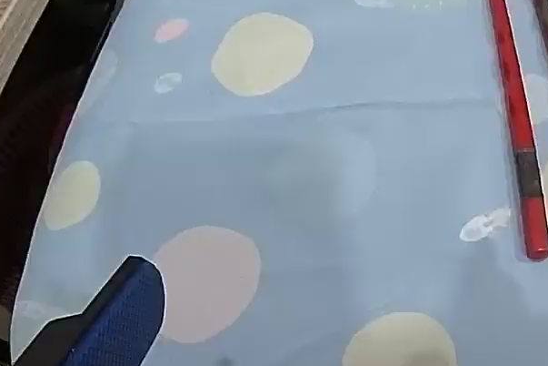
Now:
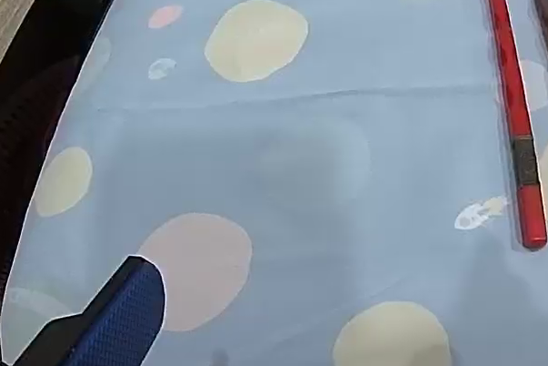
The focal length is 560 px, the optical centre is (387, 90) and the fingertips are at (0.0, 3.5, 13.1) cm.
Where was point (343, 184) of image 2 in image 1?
[348, 196]
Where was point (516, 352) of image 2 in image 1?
[517, 359]
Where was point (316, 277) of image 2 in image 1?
[322, 288]
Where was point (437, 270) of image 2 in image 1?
[442, 281]
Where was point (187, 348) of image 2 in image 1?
[196, 359]
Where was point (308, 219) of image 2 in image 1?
[314, 231]
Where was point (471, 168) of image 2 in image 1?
[476, 180]
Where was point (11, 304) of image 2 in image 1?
[21, 316]
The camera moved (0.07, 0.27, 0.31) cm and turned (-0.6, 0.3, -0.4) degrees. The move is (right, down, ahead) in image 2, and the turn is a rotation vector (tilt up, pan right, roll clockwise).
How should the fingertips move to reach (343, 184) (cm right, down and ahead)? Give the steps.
In image 1: (348, 196)
Lens distortion: small
With the camera's turn undone = (348, 196) rotated by (0.6, -0.3, 0.4) degrees = (344, 190)
Shift in y = 190 − 184 = 6 px, too small to triangulate
Depth by eye ≈ 19.7 cm
Right of the camera = (x − centre x) × depth / focal length = (343 − 387) × 19.7 / 560 = -1.5 cm
Down from the camera = (y − centre y) × depth / focal length = (184 − 90) × 19.7 / 560 = 3.3 cm
From the fingertips = (right, down, depth) − fingertips = (-1.5, 3.3, 19.7) − (0.0, 3.5, 13.1) = (-1.5, -0.2, 6.6) cm
Would closing now pinch that exact spot? no
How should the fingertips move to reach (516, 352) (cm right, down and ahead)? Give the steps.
In image 1: (517, 359)
Lens distortion: too large to triangulate
Depth by eye ≈ 15.2 cm
Right of the camera ≈ 3.9 cm
Down from the camera ≈ 7.9 cm
From the fingertips = (right, down, depth) − fingertips = (3.9, 7.9, 15.2) − (0.0, 3.5, 13.1) = (3.9, 4.4, 2.1) cm
Would closing now pinch that exact spot? no
